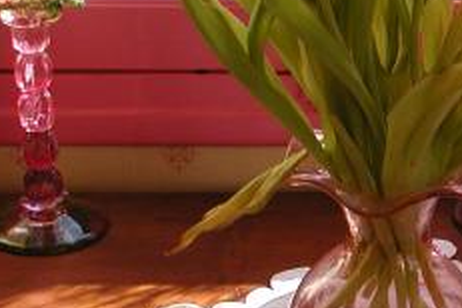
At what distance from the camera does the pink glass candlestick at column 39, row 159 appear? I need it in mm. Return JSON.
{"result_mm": 1691}
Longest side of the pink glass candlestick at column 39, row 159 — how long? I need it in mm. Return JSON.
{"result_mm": 199}
